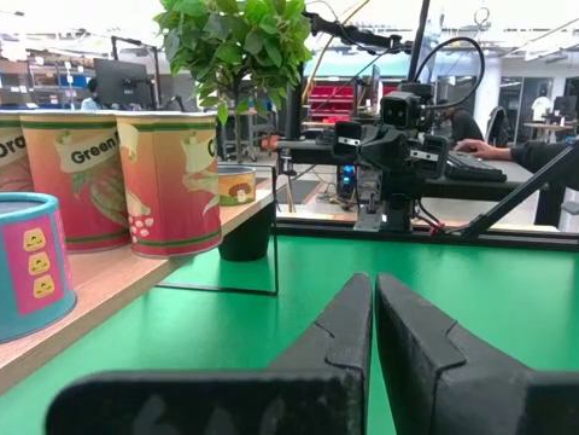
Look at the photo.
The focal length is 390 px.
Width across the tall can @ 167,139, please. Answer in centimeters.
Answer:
roughly 6.1 cm
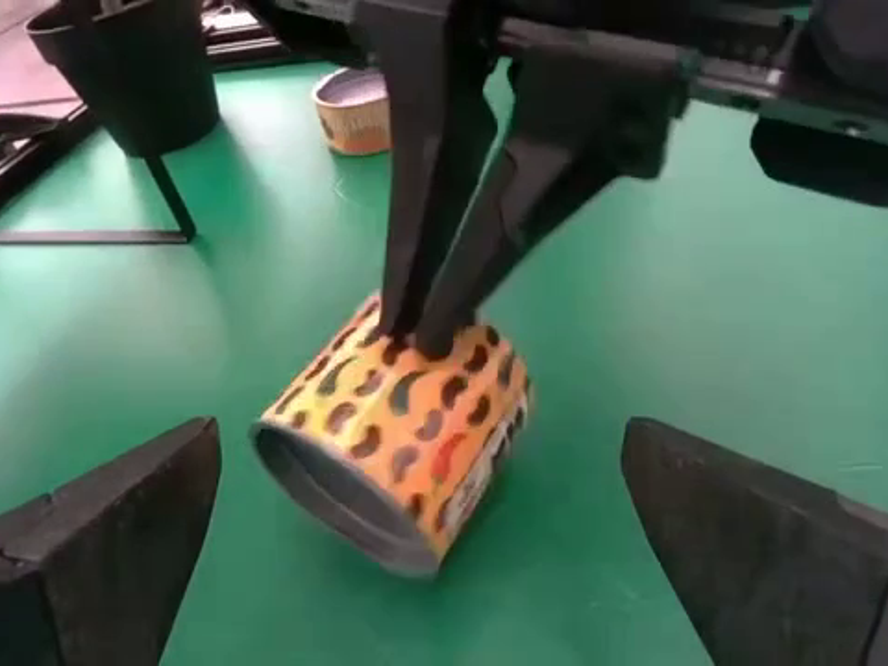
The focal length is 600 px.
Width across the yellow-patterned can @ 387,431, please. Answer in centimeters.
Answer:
roughly 5.6 cm
